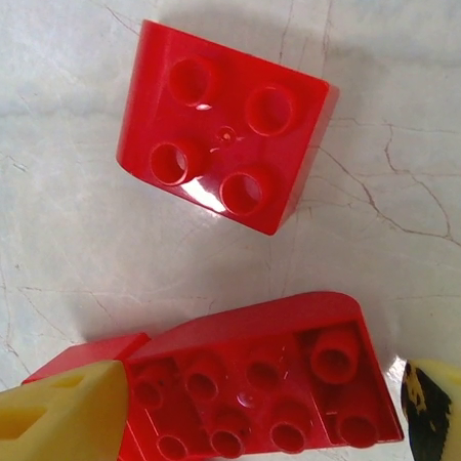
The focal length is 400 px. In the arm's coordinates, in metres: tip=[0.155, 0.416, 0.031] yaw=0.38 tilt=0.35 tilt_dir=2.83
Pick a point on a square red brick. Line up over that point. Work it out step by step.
Square red brick: pixel (226, 136)
Spot straight below the gripper: (263, 381)
Gap right in the image ≈ -0.006 m
Gap up in the image ≈ 0.055 m
Image right, in the arm's axes = (cos(yaw), sin(yaw)) = (cos(0.38), sin(0.38)) = (0.929, 0.371)
Image up, in the arm's axes = (-sin(yaw), cos(yaw)) = (-0.371, 0.929)
Move = gap right × image right + gap up × image up = -0.006 × (0.929, 0.371) + 0.055 × (-0.371, 0.929) = (-0.026, 0.049) m
New position = tip + move = (0.155, 0.416) + (-0.026, 0.049) = (0.129, 0.465) m
Distance to move = √((-0.026)² + 0.049²) = 0.055 m
Lined up before the move (within 0.02 m)? 0.055 ≥ 0.02, so no
